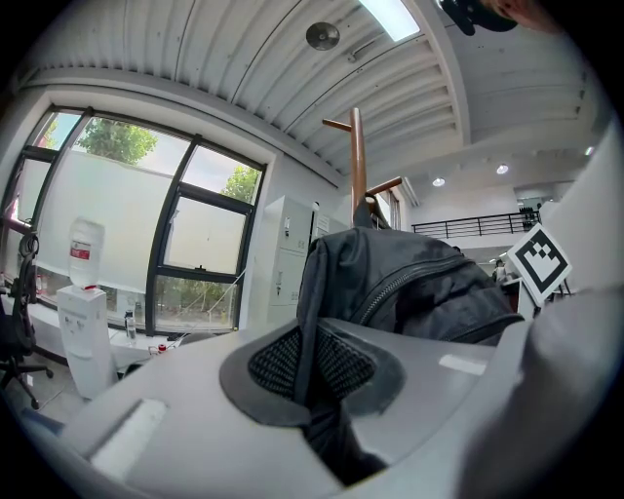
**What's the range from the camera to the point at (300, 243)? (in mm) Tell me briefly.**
The point at (300, 243) is at a depth of 1260 mm.

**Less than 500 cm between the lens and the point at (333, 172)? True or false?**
true

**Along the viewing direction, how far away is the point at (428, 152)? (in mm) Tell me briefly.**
The range from the camera to the point at (428, 152) is 1402 mm.

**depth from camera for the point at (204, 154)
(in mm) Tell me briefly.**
The camera sees the point at (204, 154) at a depth of 1315 mm.

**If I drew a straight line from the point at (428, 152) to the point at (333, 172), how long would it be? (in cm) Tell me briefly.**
A string stretched from the point at (428, 152) to the point at (333, 172) would measure 144.4 cm.

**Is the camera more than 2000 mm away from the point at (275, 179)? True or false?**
false

